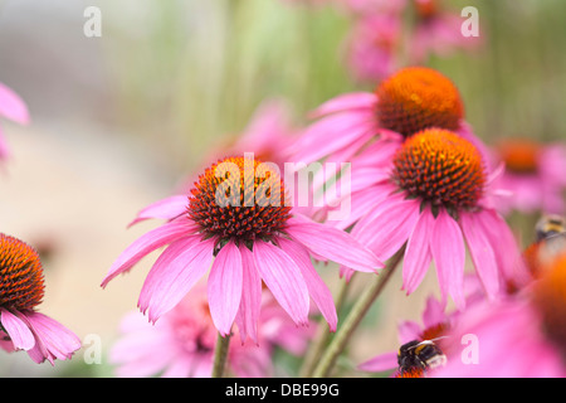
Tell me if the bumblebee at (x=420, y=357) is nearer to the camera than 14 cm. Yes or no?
no
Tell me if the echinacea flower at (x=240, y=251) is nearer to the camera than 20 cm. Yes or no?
no
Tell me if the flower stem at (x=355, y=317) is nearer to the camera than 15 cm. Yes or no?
no
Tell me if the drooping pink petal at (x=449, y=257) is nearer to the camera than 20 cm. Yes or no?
no
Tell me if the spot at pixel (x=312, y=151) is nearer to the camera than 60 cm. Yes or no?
yes
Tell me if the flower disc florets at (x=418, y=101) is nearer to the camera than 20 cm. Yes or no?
no
